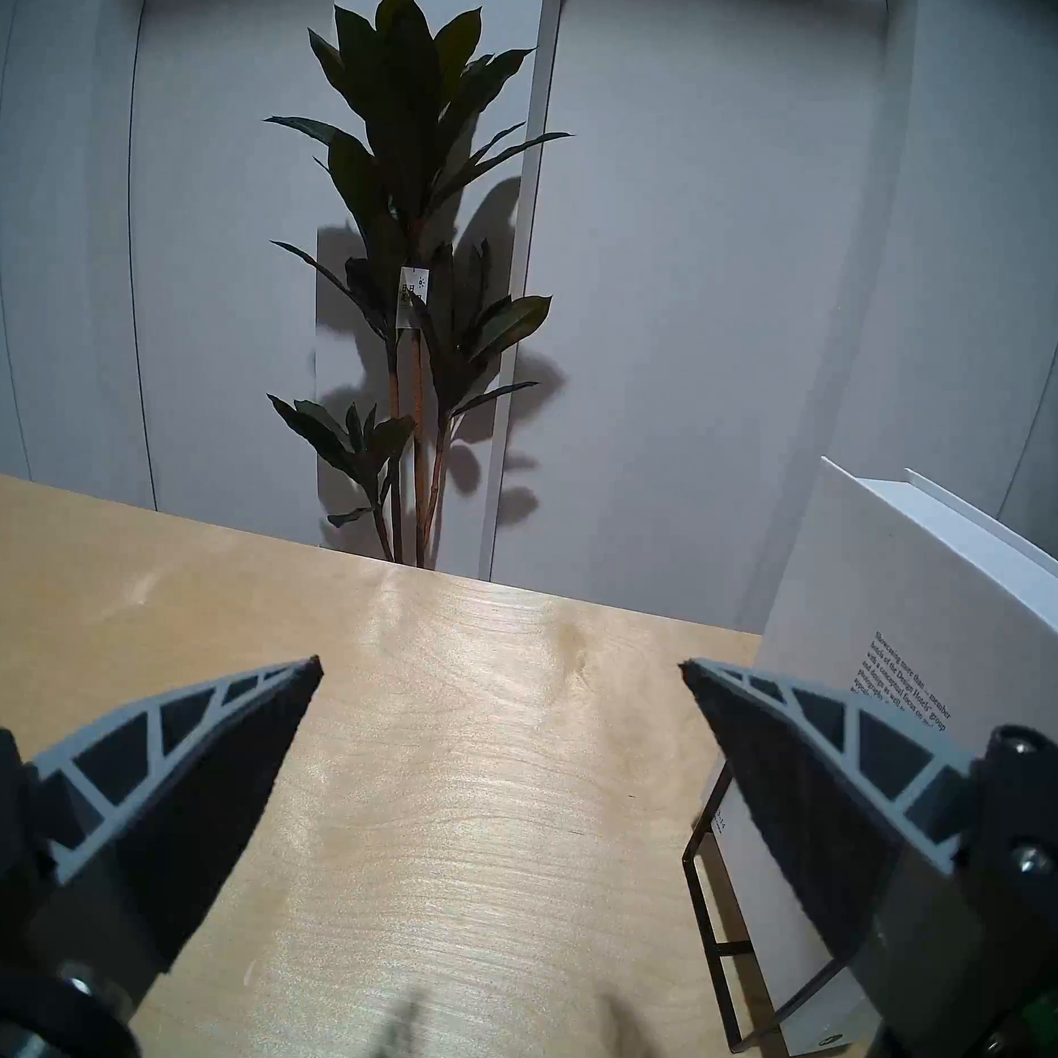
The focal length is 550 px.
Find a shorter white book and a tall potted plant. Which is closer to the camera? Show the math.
Shorter white book: pixel (918, 604), depth ≈ 16.8 cm
Tall potted plant: pixel (417, 87), depth ≈ 86.3 cm
Depths: 16.8 < 86.3
Closer: shorter white book
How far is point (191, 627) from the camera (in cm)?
45.9
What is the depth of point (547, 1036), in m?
0.223
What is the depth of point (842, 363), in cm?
123.9
